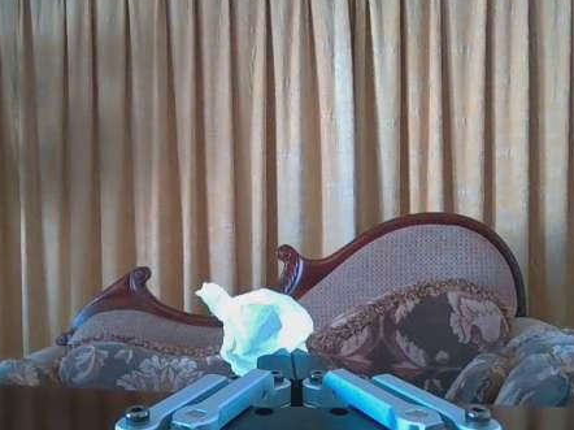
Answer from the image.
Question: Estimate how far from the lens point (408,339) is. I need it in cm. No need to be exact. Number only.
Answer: 149

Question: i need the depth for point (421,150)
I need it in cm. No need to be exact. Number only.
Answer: 236

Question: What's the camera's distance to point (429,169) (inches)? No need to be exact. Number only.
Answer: 93

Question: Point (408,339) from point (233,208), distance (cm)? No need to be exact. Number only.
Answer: 117

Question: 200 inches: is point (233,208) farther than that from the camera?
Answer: no

